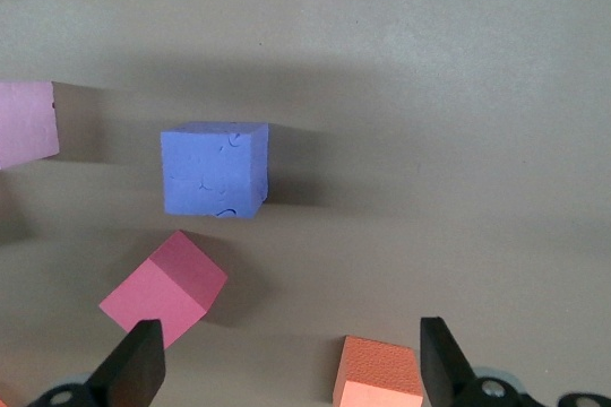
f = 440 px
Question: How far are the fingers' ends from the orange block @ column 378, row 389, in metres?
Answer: approx. 0.202 metres

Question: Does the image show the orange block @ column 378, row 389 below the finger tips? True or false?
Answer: true

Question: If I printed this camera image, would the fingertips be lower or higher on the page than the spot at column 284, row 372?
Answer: higher

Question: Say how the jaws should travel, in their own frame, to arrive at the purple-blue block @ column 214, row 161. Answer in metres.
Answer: 0.060 metres left; 0.047 metres up; 0.138 metres forward

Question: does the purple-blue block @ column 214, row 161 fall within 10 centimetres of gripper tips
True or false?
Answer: false

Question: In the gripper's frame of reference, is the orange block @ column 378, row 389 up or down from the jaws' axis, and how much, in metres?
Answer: 0.126 metres down

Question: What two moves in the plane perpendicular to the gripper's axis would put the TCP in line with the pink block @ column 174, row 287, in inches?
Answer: 3.7 inches left; 1.8 inches down

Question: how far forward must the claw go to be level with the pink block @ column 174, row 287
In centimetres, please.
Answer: approx. 15.1 centimetres

